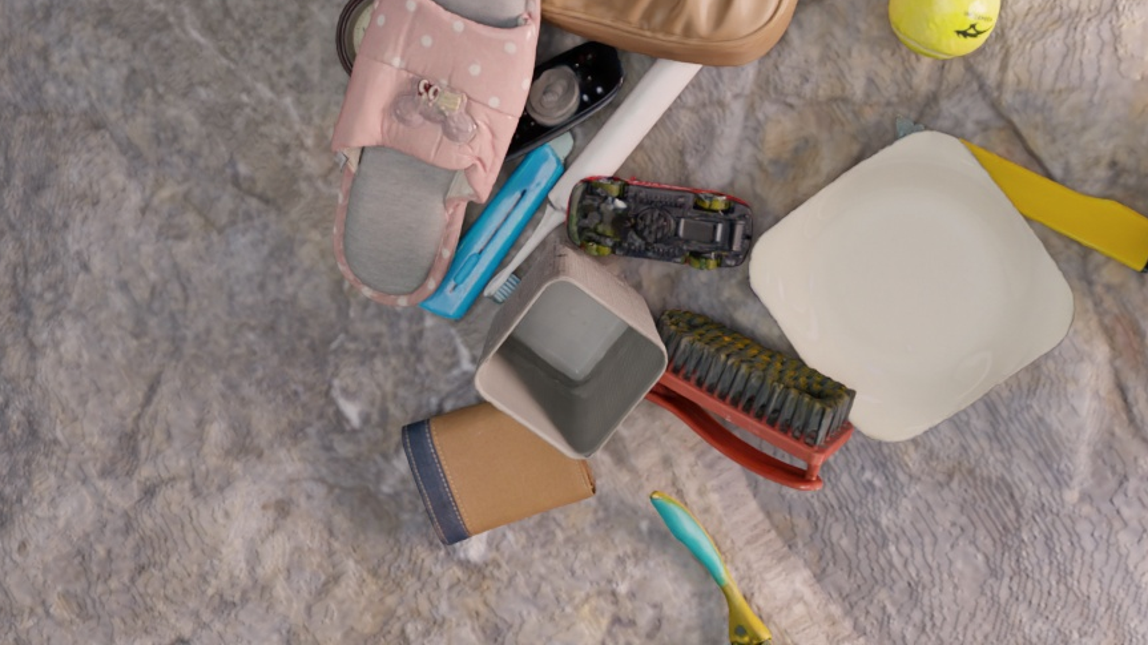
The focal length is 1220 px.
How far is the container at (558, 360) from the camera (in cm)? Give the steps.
Opposite edges: (621, 279), (517, 422)
Real span across the line of sight ~ 11.2 cm
Apparent span = sqrt((621 - 517)**2 + (422 - 279)**2) = 177 px
Depth = focal length * real span / apparent span = 1220 * 11.2 / 177 = 77.2 cm
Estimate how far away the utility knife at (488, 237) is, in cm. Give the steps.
Opposite edges: (567, 132), (440, 316)
Real span across the line of sight ~ 15.2 cm
Apparent span = sqrt((567 - 440)**2 + (316 - 132)**2) = 224 px
Depth = focal length * real span / apparent span = 1220 * 15.2 / 224 = 82.8 cm
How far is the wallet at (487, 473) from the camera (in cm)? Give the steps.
Opposite edges: (429, 514), (587, 461)
Real span across the line of sight ~ 11.4 cm
Apparent span = sqrt((587 - 429)**2 + (514 - 461)**2) = 167 px
Depth = focal length * real span / apparent span = 1220 * 11.4 / 167 = 83.3 cm
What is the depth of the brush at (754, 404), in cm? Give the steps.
Opposite edges: (657, 327), (852, 434)
Real span across the line of sight ~ 14.2 cm
Apparent span = sqrt((852 - 657)**2 + (434 - 327)**2) = 222 px
Depth = focal length * real span / apparent span = 1220 * 14.2 / 222 = 78.0 cm
